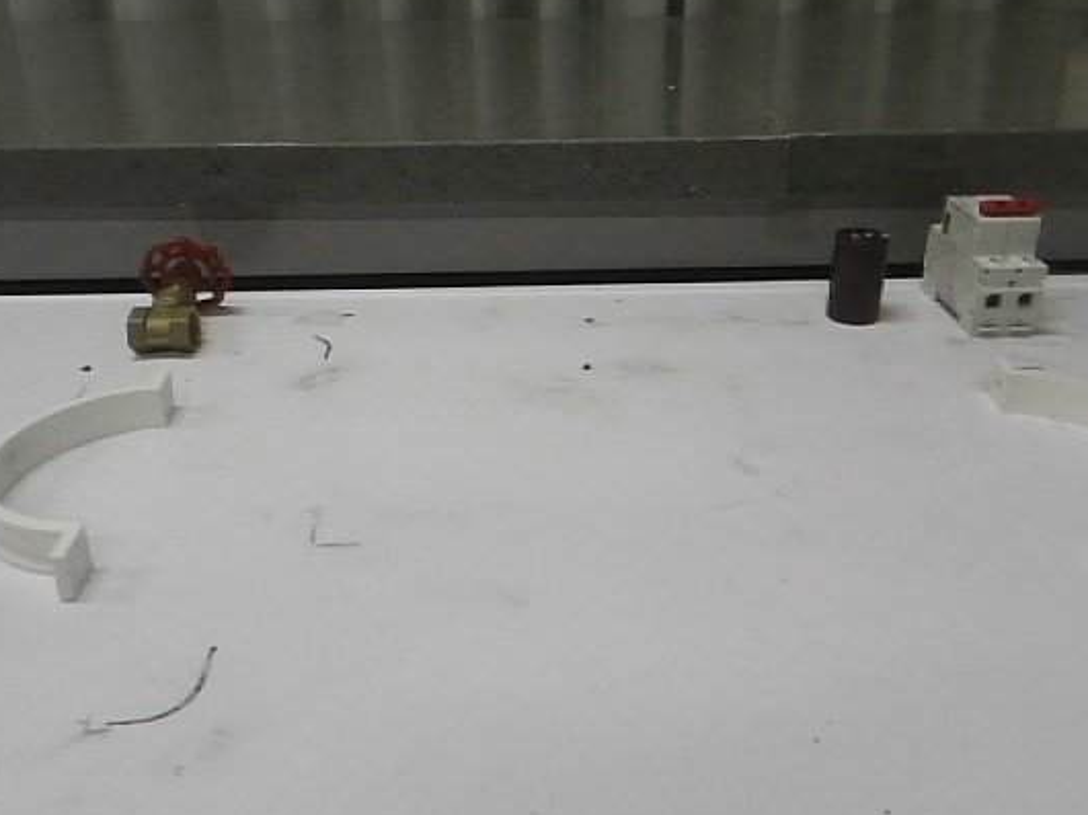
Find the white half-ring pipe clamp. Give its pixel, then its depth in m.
(17, 534), 0.387 m
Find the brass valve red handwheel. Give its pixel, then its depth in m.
(183, 274), 0.600 m
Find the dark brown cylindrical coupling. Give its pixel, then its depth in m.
(857, 255), 0.576 m
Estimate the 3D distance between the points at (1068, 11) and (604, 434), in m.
1.110
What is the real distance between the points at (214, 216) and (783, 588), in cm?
43.7
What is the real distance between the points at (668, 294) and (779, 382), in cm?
13.2
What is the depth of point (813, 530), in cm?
40.9
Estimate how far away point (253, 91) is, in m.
1.326
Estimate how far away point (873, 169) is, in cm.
62.6
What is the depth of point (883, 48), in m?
1.243
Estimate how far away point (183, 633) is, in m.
0.356
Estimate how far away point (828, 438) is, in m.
0.477
